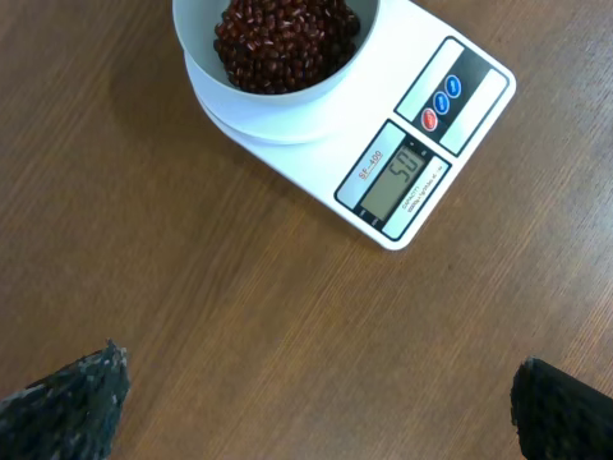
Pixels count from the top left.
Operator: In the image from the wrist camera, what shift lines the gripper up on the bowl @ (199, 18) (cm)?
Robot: 8.0 centimeters left / 7.8 centimeters up
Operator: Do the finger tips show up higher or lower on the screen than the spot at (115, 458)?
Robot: higher
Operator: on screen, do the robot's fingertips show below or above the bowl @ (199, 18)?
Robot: below
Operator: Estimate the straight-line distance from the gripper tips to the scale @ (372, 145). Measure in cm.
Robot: 21.8 centimeters
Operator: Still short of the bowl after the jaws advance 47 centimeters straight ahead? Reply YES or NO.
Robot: NO
